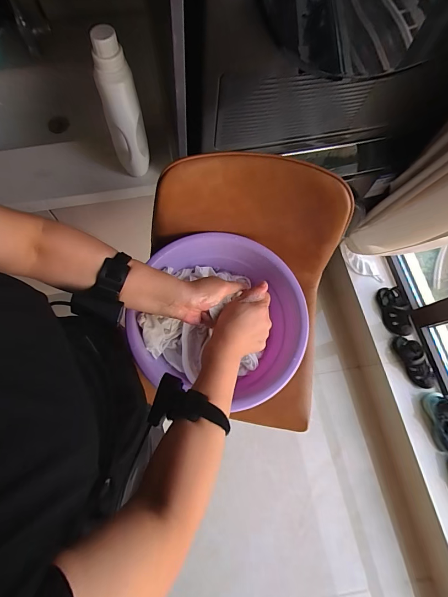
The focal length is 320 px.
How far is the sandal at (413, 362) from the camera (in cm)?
118.9
